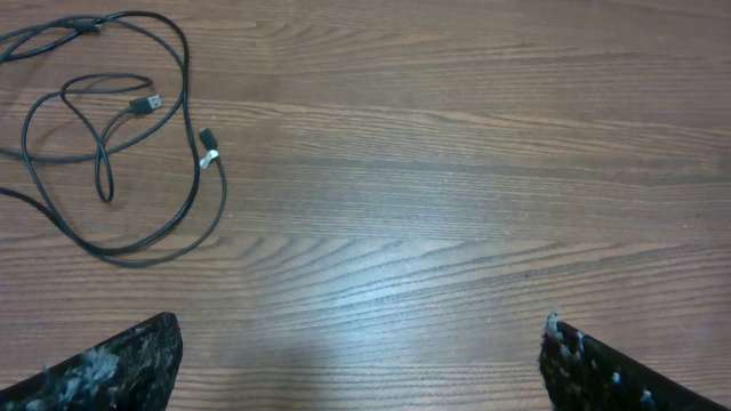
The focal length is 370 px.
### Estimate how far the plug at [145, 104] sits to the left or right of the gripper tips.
left: 0.24 metres

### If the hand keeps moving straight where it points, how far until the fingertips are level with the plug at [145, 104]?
~0.33 metres

